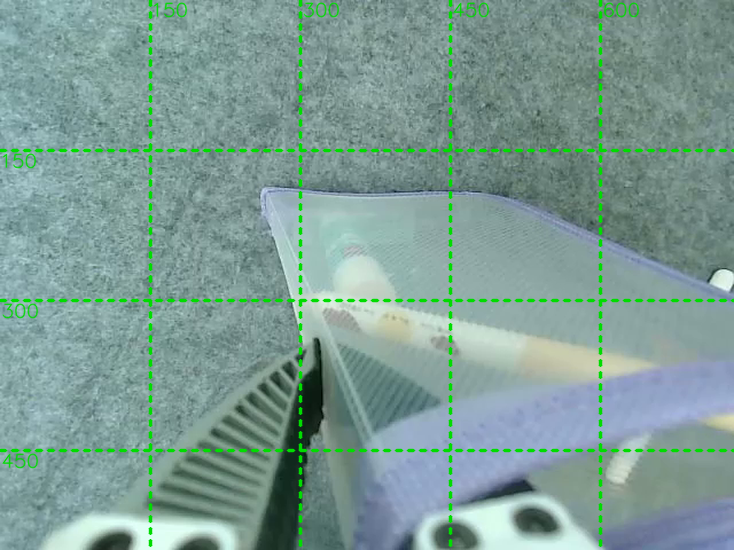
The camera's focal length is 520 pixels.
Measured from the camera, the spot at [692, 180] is 269 mm away.
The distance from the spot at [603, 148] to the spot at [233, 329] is 200 mm.
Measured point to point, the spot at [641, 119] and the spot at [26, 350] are 303 mm apart.
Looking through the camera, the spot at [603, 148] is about 259 mm away.
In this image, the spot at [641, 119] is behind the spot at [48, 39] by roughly 48 mm.
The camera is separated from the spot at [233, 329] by 232 mm.
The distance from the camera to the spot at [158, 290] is 225 mm.
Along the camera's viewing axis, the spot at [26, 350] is 217 mm out.
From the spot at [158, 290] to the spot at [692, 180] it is 268 mm.
